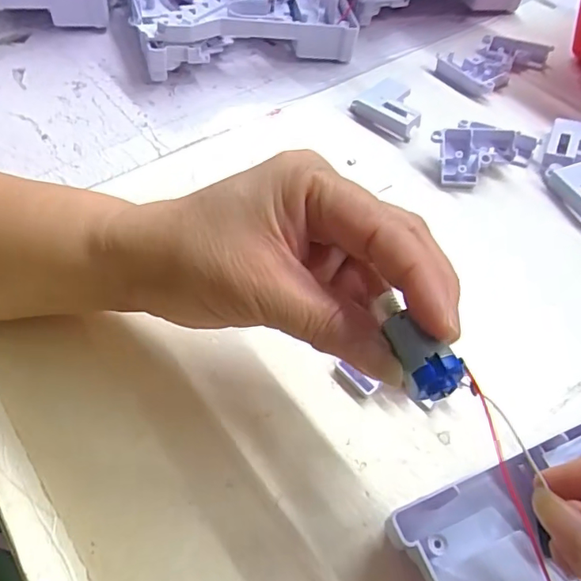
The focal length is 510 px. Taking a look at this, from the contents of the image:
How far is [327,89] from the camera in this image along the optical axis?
384mm

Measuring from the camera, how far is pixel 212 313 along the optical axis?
0.174 meters

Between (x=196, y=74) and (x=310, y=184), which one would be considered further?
(x=196, y=74)

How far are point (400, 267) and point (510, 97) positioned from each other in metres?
0.295

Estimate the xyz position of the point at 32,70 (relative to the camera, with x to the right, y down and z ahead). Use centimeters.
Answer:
(-19.9, -16.9, 39.3)

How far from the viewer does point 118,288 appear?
19.0cm

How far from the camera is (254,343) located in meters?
0.249

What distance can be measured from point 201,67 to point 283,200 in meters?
0.274

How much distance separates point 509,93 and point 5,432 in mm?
396

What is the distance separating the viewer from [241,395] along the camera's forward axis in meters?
0.232

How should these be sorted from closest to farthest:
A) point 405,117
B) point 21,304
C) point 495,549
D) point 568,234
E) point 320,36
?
point 495,549, point 21,304, point 568,234, point 405,117, point 320,36

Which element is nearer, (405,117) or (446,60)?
(405,117)

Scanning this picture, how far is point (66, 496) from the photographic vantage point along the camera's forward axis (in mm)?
205

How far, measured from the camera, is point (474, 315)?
324 mm

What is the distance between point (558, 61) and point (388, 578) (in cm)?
39.6

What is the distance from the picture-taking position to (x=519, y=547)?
0.183 meters

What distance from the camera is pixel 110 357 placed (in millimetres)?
243

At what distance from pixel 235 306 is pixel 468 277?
0.203 meters

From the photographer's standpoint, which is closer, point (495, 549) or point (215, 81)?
point (495, 549)

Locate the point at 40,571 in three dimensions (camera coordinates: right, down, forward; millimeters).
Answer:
(-92, 103, 188)

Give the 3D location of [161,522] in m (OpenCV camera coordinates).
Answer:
(-0.050, 0.091, 0.199)

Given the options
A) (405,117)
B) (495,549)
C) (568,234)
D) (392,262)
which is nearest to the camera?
(392,262)

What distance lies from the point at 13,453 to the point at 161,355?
0.237 feet
